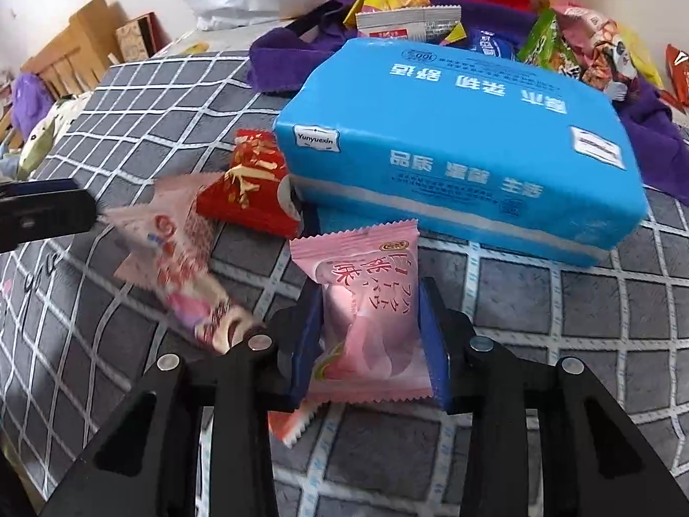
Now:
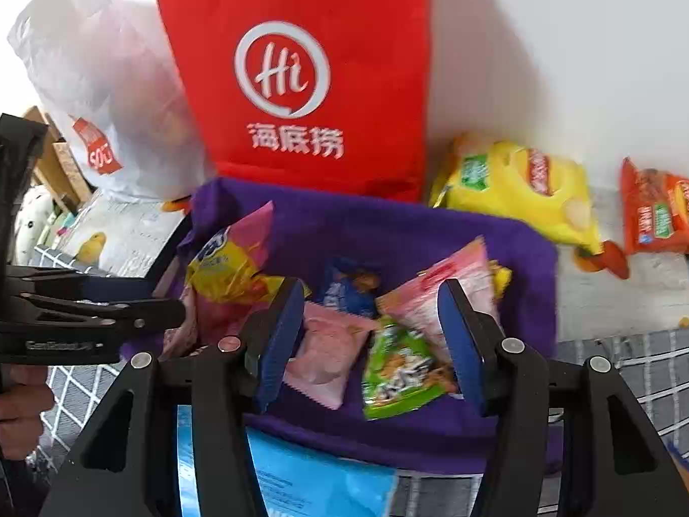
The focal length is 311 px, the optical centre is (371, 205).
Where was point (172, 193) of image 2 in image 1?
[295, 7]
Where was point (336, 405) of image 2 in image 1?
hidden
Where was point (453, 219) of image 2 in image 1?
hidden
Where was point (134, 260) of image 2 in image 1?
hidden
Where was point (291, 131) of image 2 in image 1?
out of view
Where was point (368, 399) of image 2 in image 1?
hidden
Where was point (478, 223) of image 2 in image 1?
hidden
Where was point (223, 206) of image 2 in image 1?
hidden
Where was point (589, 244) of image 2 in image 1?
[653, 76]
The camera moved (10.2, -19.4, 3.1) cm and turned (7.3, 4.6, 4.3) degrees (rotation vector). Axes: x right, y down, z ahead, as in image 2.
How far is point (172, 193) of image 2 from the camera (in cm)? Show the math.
Match in image 1: (295, 7)
Lens distortion: too large to triangulate
Depth ≈ 33.1 cm
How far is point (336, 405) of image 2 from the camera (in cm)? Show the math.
Match in image 1: hidden, so can't triangulate
Depth ≈ 18.0 cm
